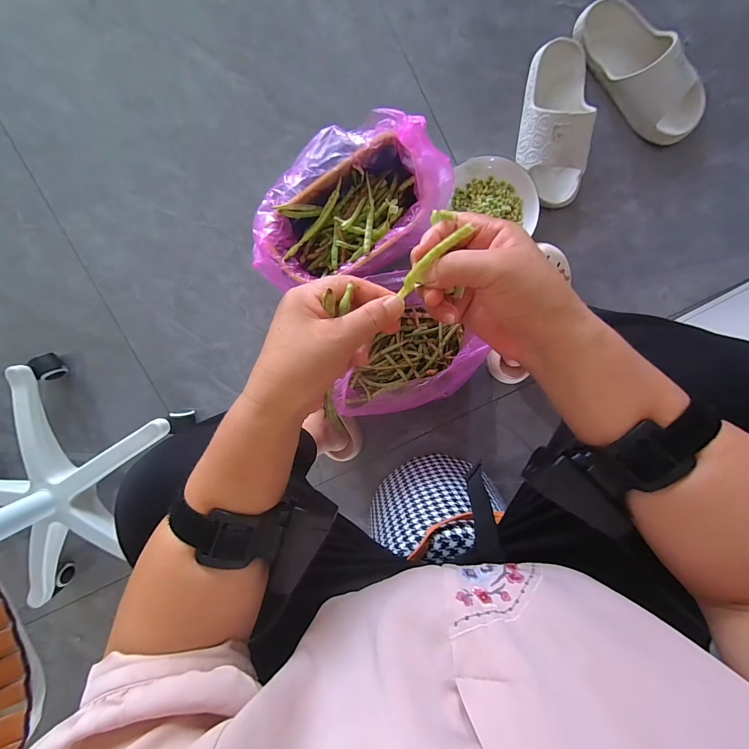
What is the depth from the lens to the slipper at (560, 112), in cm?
57.4
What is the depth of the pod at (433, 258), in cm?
22.6
